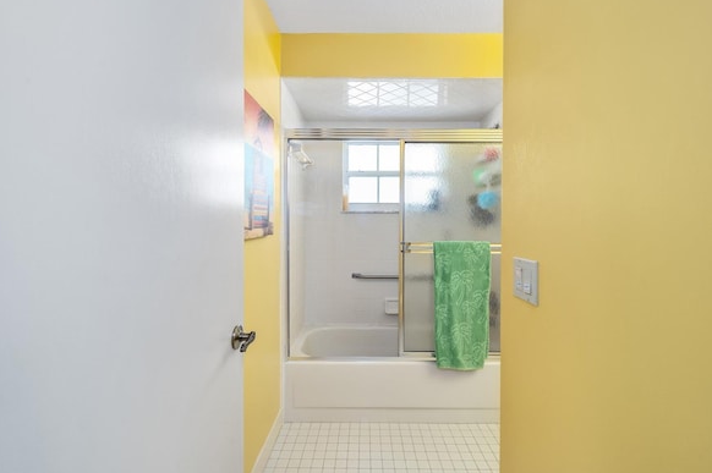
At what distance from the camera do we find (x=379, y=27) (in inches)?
88.5

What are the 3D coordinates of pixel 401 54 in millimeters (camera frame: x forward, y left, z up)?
(2328, -288, 1141)

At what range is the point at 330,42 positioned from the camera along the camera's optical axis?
2.34 m

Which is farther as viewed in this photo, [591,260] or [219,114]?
[219,114]

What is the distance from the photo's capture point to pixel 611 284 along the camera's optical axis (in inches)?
26.2

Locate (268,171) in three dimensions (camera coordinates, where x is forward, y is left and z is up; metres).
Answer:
(2.04, 0.47, 0.35)

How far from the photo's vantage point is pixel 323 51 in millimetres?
2339

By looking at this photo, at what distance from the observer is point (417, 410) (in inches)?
95.8

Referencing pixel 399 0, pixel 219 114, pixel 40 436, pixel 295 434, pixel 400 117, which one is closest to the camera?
pixel 40 436

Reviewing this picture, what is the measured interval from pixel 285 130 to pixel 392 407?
1.92m

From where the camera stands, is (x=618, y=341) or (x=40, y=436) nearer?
(x=40, y=436)

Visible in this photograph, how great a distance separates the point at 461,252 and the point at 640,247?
1858mm

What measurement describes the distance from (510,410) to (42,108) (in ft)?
4.12

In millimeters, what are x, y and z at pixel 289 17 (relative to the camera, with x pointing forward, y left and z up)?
(2150, 381, 1258)

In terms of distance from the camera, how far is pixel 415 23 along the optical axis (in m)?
2.20

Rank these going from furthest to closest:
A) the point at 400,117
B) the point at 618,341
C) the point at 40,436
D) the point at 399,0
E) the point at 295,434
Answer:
the point at 400,117 → the point at 295,434 → the point at 399,0 → the point at 618,341 → the point at 40,436

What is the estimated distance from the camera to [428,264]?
2565mm

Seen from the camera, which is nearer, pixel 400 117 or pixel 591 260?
pixel 591 260

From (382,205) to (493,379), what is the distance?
5.48 feet

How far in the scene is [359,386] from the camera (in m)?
2.46

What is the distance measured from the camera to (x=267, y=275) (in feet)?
6.77

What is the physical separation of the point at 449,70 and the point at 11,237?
2379mm

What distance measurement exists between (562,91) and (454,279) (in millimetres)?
1729
